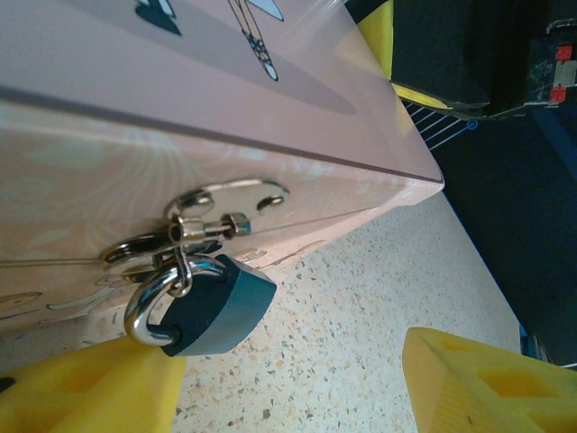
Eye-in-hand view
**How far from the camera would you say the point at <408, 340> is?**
90 mm

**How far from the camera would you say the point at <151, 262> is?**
74 mm

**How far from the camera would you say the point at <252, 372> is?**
135 mm

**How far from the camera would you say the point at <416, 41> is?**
157 mm

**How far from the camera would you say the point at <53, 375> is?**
66 mm

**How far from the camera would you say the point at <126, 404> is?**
64 mm

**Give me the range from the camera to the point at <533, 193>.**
577 mm

